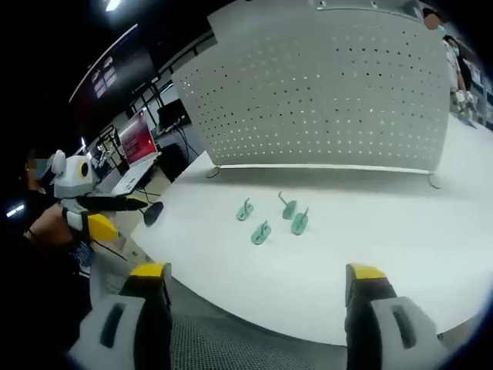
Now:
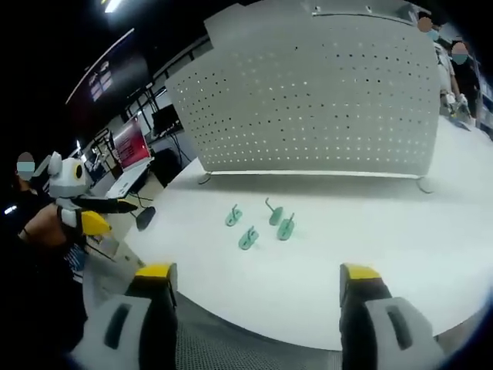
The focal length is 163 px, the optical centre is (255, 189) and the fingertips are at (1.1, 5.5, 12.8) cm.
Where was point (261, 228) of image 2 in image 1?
[274, 222]
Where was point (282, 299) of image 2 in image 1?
[294, 295]
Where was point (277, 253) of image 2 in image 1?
[290, 248]
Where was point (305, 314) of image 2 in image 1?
[316, 310]
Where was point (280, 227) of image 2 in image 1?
[293, 221]
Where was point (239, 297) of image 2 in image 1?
[251, 293]
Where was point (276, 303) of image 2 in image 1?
[288, 298]
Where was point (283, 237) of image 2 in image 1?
[297, 232]
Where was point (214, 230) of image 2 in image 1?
[224, 225]
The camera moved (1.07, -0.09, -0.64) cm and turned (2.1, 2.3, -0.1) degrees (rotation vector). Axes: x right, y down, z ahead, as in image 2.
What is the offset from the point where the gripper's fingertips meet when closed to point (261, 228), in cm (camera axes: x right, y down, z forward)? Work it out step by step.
In image 1: (274, 222)
Lens distortion: small
Without the rotation = (274, 222) rotated by (-2.1, -2.3, 0.1) degrees = (267, 228)
Disparity in x = 267 − 261 = 6 px, too small to triangulate
Depth ≈ 32.9 cm
Right of the camera = (x − centre x) × depth / focal length = (261 − 255) × 32.9 / 163 = 1.2 cm
Down from the camera = (y − centre y) × depth / focal length = (228 − 189) × 32.9 / 163 = 7.9 cm
Offset = (right, down, depth) − fingertips = (1.2, 7.9, 32.9) − (1.1, 5.5, 12.8) = (0.1, 2.4, 20.1) cm
Between the fingers? no
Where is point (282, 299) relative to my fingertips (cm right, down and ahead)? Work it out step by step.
In image 1: (294, 295)
Lens distortion: too large to triangulate
Depth ≈ 20.5 cm
Right of the camera ≈ 4.0 cm
Down from the camera ≈ 16.7 cm
Offset = (right, down, depth) − fingertips = (4.0, 16.7, 20.5) − (1.1, 5.5, 12.8) = (2.9, 11.2, 7.7) cm
Between the fingers? no
